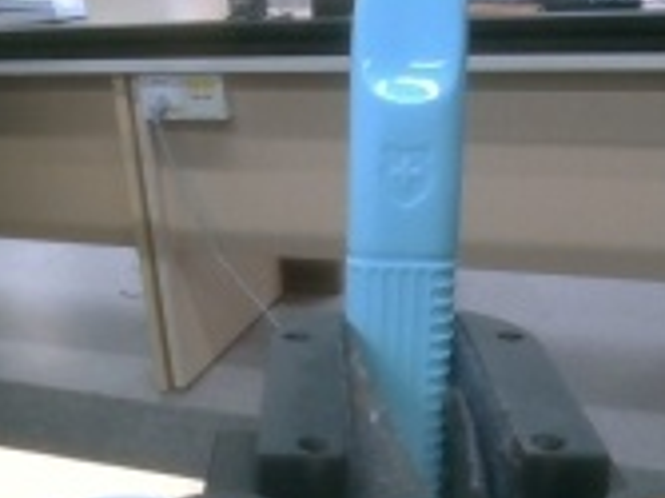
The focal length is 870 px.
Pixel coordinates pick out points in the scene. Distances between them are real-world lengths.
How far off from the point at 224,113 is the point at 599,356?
98.0cm

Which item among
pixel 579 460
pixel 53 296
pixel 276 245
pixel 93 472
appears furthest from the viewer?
pixel 53 296

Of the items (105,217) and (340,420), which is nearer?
(340,420)

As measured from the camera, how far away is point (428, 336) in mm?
92

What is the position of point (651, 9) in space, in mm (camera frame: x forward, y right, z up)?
(935, 333, 248)

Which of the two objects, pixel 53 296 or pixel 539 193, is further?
pixel 53 296

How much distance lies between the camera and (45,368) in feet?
6.380

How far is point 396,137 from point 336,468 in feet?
0.114

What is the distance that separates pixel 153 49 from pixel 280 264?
110.5 cm

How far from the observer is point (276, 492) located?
73mm

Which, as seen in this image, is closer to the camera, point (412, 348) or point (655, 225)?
point (412, 348)

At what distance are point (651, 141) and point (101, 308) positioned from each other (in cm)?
144.1

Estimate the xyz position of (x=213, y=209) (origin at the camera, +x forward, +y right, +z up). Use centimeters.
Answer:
(165.7, -22.7, 7.3)

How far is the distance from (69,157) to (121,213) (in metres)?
0.146

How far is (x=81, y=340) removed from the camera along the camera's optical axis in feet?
6.837

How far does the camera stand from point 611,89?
4.490 feet

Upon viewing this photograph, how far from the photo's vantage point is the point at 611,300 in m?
2.191

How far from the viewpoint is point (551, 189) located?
1.447 meters

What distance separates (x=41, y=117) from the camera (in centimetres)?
169.2

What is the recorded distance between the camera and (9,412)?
1773 millimetres

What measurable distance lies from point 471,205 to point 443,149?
1430 millimetres

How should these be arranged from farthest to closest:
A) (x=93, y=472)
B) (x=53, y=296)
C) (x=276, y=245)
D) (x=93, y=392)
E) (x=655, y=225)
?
1. (x=53, y=296)
2. (x=93, y=392)
3. (x=276, y=245)
4. (x=655, y=225)
5. (x=93, y=472)

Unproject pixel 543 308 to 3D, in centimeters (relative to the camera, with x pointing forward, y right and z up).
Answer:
(216.2, 52.5, -15.1)
